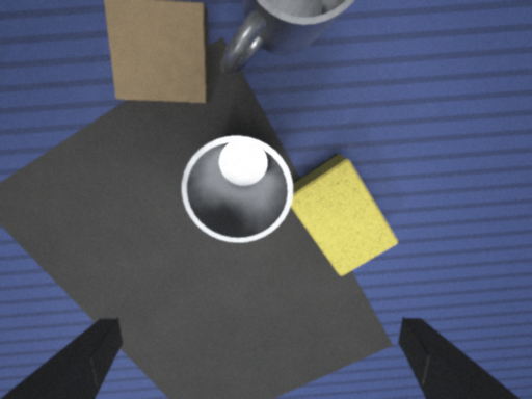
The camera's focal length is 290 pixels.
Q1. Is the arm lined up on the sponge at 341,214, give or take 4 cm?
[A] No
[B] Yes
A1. A

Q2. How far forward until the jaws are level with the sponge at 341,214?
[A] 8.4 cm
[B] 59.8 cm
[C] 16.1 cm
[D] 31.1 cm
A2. C

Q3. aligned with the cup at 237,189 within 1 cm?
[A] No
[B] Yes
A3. A

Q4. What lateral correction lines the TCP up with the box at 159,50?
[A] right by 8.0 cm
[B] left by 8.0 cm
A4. B

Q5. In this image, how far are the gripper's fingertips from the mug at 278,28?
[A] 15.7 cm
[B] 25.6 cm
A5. A

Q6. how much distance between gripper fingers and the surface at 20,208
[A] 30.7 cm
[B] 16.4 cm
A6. A

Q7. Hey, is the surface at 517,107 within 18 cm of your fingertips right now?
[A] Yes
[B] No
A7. B

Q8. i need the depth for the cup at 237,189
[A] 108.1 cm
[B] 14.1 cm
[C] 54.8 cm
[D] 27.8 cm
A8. D

